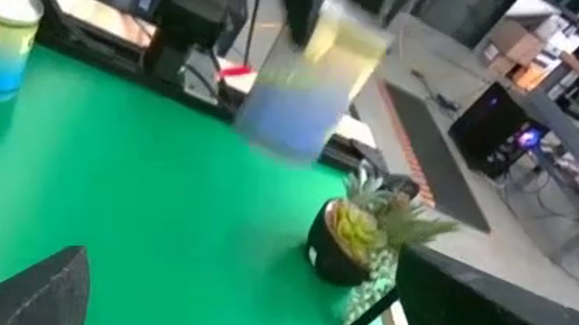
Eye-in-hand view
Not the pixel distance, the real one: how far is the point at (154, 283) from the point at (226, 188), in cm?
18.5 centimeters

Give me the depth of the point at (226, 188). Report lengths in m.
0.597 meters

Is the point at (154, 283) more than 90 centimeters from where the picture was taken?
No

